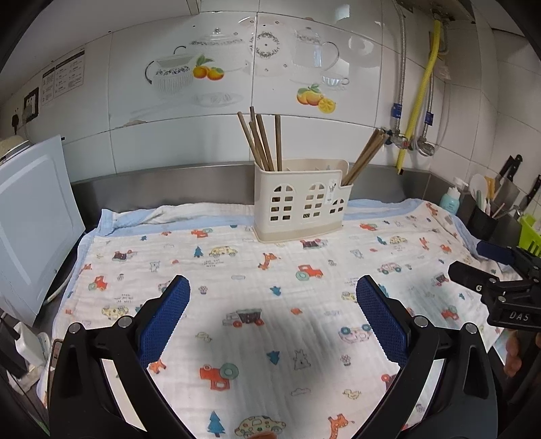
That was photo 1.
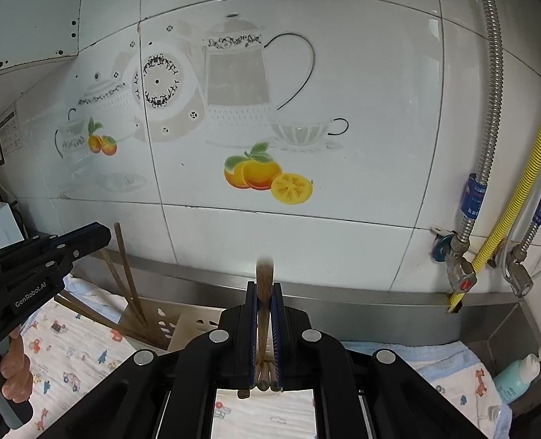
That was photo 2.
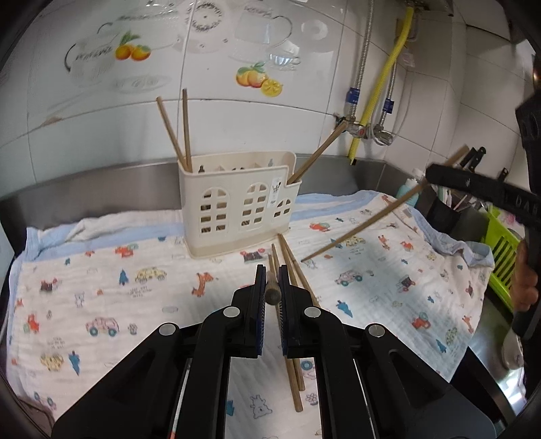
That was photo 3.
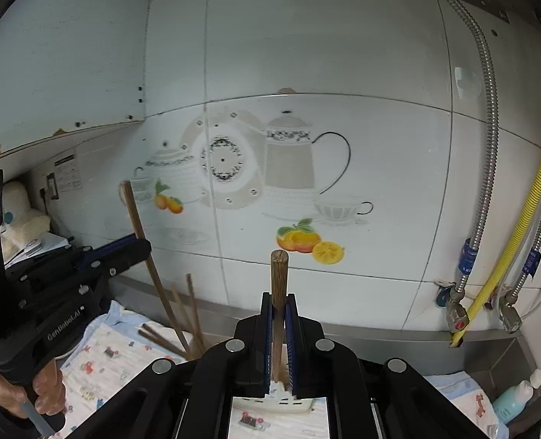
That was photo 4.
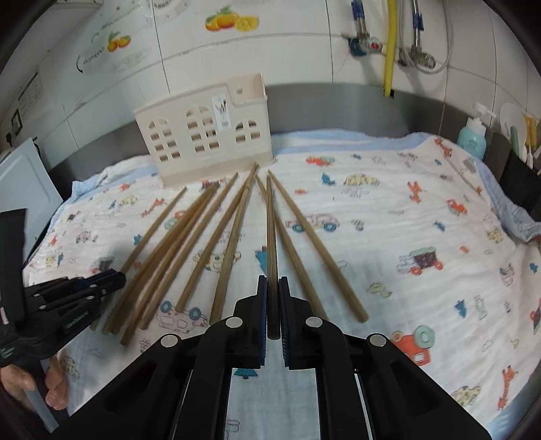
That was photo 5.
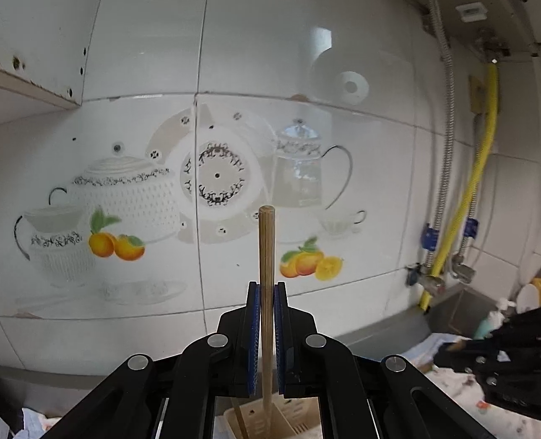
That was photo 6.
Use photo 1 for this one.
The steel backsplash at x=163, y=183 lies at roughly 40.9 cm from the camera.
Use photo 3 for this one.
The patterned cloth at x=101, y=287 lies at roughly 21.1 cm from the camera.
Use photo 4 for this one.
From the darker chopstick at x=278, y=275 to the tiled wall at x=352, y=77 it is 25.7 cm.
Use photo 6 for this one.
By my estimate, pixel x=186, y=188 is 25.7 cm from the camera.
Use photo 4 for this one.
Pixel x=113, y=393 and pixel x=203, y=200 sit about 44.5 cm from each other.
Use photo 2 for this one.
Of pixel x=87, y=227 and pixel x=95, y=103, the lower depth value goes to pixel x=87, y=227.
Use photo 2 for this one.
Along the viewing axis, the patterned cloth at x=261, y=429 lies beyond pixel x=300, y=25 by 6.1 cm.
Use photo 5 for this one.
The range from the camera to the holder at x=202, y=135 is 26.0 cm.
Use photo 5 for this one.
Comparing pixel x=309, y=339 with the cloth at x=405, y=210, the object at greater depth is the cloth at x=405, y=210.
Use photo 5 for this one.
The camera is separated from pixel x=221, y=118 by 24.8 cm.
